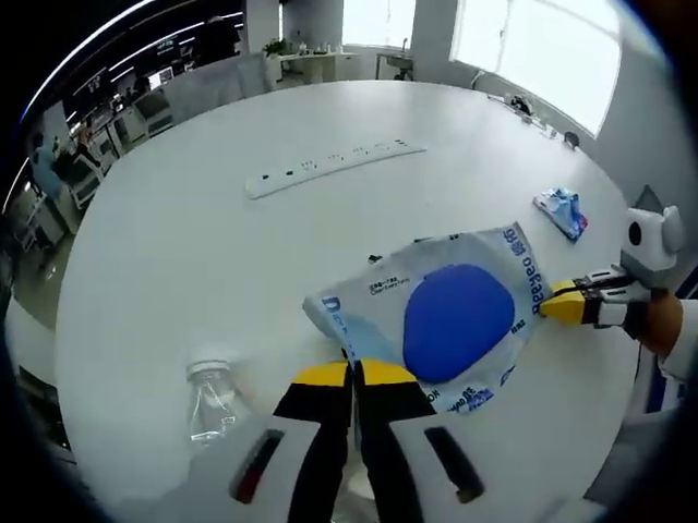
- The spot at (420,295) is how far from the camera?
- 0.149 metres
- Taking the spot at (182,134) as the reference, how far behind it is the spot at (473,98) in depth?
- 0.378 metres
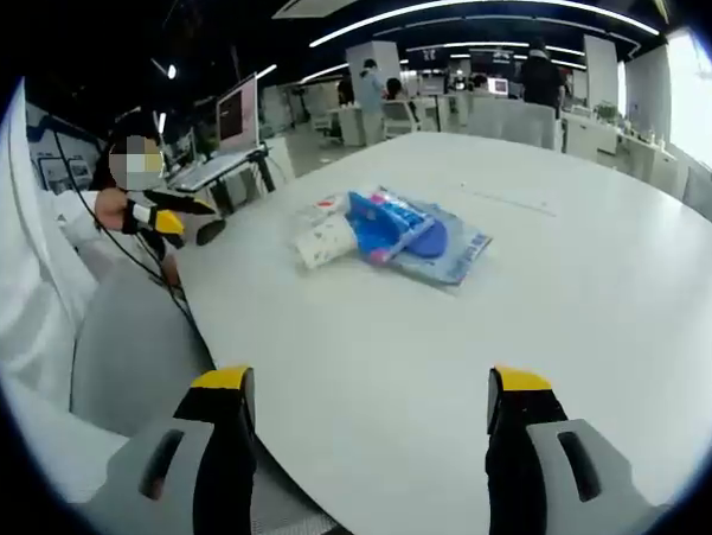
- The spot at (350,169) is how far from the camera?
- 0.771 metres
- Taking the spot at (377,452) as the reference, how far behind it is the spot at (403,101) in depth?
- 2.097 metres
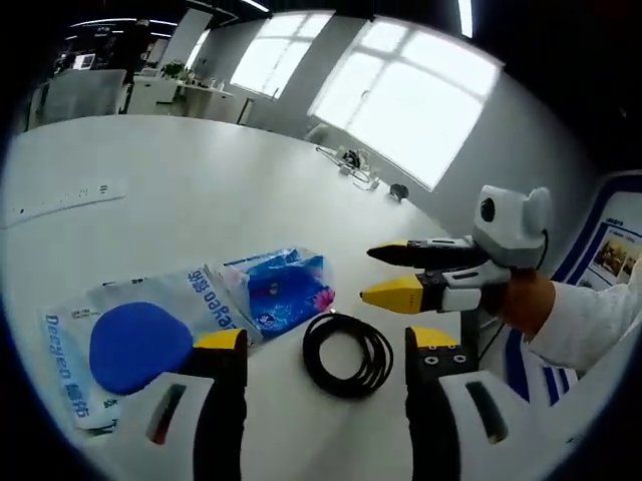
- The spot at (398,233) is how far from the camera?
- 0.714 metres
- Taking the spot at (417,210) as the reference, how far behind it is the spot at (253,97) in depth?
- 1.383 metres
